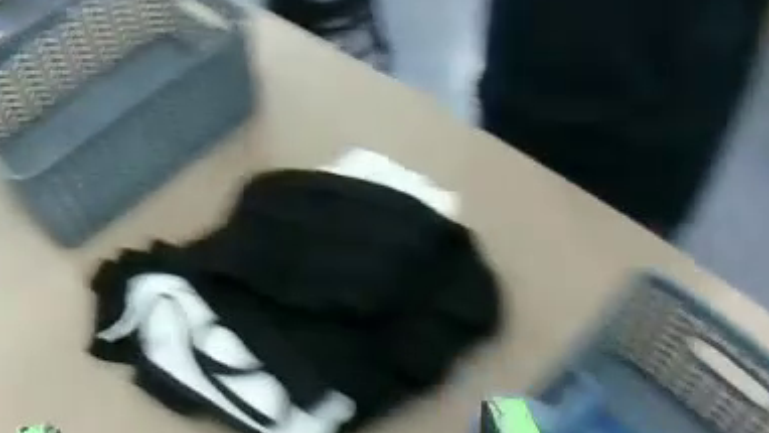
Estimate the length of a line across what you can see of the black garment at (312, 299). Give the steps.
Physical span ≈ 36.0 cm
Edges: (103, 267), (493, 328)
Span in the image = √((493 - 103)² + (328 - 267)²) = 395 px
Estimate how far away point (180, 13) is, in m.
0.853
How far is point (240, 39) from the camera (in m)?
0.723
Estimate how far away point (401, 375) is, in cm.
56.5
